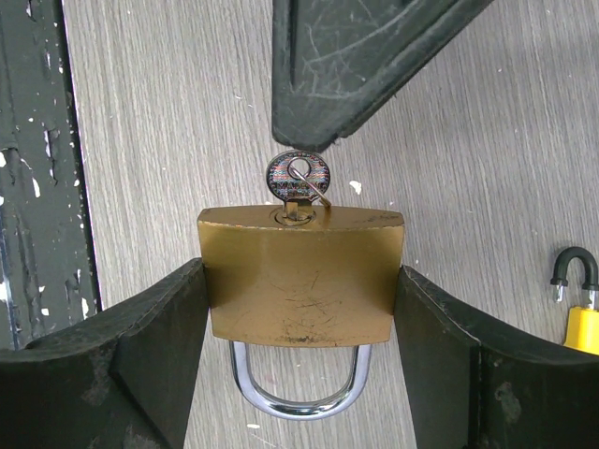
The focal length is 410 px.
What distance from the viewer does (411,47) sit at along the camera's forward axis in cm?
7.9

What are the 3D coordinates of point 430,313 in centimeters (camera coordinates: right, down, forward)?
(3.3, 2.2, 10.0)

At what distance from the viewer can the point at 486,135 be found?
0.925 ft

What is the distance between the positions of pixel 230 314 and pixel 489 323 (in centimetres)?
8.7

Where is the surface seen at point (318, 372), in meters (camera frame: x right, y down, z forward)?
(0.014, 0.105, 0.286)

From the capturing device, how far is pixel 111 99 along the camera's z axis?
292mm

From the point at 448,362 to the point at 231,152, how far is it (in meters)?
0.231

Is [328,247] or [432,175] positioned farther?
[432,175]

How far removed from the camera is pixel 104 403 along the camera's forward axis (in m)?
0.071

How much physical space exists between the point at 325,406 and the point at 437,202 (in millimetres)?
170

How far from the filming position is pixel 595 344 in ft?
0.836

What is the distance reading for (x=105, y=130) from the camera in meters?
0.292

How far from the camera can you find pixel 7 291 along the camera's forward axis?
29.1cm

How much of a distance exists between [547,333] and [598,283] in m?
0.048

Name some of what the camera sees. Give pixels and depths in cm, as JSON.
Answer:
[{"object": "key", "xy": [299, 178], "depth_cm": 12.5}, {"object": "brass padlock", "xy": [299, 304], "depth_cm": 13.8}, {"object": "wood-grain table", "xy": [491, 187], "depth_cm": 28.2}]

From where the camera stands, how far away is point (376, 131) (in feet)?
0.935

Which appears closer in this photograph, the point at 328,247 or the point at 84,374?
the point at 84,374

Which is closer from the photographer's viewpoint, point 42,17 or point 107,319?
point 107,319
